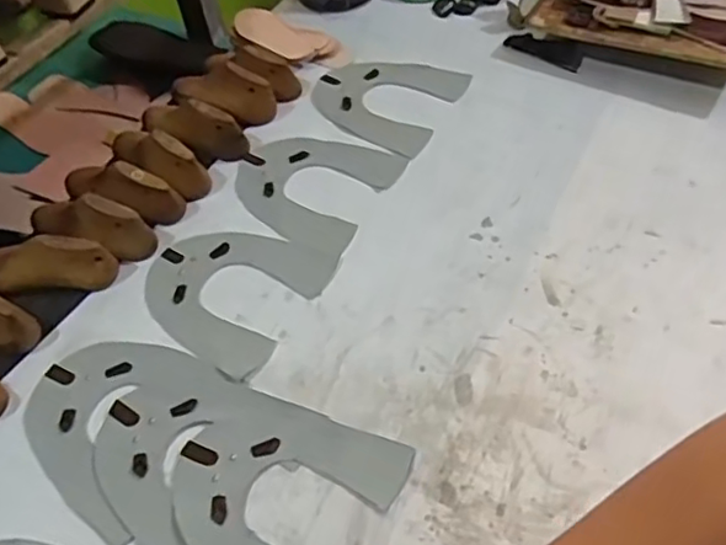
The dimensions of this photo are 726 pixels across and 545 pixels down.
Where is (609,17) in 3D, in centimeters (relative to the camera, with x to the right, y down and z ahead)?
(27.9, -28.8, 78.6)

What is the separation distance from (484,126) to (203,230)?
32.8 cm

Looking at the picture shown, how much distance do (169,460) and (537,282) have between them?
0.349m

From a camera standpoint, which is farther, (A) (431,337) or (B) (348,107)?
(B) (348,107)

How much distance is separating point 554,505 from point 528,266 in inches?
8.93

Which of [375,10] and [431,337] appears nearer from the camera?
[431,337]

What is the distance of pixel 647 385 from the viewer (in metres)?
0.562

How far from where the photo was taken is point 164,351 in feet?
2.042

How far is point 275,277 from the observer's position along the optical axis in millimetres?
672

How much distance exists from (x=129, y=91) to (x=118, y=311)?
0.565 meters

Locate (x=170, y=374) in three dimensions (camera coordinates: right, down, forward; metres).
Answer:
(-0.163, 0.086, 0.607)

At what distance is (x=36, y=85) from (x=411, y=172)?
712 mm

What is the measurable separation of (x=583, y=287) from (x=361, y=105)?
346 millimetres

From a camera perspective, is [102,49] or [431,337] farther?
[102,49]

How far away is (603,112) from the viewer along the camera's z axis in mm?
790

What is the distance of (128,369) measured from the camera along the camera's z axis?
613 mm

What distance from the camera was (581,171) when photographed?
28.80 inches

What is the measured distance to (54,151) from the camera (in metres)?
1.031

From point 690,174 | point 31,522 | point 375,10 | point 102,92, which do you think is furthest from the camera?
point 102,92

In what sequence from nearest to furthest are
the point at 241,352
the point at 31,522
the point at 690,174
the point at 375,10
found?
1. the point at 31,522
2. the point at 241,352
3. the point at 690,174
4. the point at 375,10

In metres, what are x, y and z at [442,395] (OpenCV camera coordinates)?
(0.065, 0.100, 0.575)

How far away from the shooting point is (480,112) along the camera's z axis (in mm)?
803

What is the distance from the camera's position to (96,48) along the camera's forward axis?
113.5cm
